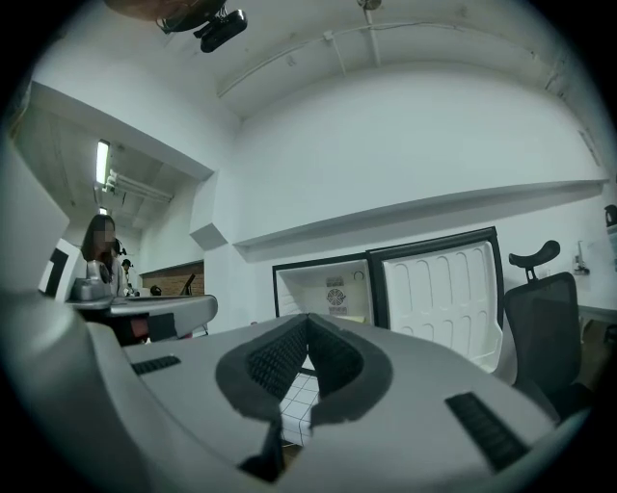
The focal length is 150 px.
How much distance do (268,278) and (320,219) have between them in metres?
0.588

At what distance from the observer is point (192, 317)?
101mm

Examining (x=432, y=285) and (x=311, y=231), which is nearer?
(x=432, y=285)

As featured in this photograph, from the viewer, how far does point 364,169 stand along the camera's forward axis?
0.721 meters

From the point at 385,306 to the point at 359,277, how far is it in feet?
0.926

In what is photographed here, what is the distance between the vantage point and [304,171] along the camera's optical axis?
87.4 centimetres

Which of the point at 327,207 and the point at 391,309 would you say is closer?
the point at 391,309

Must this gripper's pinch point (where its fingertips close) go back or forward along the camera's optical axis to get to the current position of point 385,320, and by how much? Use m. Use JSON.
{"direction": "forward", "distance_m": 0.233}

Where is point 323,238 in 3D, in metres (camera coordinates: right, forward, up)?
(0.092, 0.914, 0.041)

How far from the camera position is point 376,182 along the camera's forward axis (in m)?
0.688

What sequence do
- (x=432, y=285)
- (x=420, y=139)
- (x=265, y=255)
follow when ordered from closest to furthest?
(x=432, y=285), (x=420, y=139), (x=265, y=255)

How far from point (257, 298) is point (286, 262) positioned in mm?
387

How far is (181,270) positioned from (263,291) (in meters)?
1.665

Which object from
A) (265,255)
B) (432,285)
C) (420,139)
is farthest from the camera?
(265,255)

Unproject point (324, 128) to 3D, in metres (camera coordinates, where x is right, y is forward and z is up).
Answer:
(0.110, 0.875, 0.831)

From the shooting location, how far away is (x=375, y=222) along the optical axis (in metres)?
0.800

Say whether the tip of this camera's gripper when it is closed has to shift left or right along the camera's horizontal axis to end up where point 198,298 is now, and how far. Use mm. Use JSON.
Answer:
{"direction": "left", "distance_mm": 98}

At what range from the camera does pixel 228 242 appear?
1026mm

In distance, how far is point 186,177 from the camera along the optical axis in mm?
1919

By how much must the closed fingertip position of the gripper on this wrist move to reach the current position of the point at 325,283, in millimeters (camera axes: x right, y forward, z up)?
(87, 589, -138)

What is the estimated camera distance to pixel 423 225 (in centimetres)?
68.7

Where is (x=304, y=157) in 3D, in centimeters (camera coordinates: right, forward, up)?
(-3.2, 89.4, 58.9)

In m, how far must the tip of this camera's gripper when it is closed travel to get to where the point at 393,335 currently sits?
0.067

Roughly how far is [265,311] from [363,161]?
119.3 cm

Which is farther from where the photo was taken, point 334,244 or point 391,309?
point 334,244

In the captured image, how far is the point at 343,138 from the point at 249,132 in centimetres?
108.0

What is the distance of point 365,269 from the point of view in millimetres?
442
